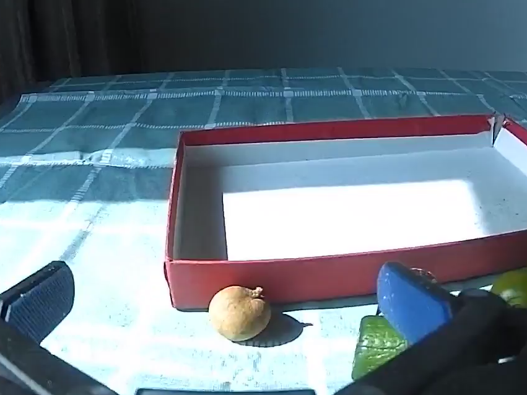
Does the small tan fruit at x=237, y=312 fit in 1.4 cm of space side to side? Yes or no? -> No.
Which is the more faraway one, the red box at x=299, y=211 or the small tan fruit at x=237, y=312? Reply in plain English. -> The red box is the farther one.
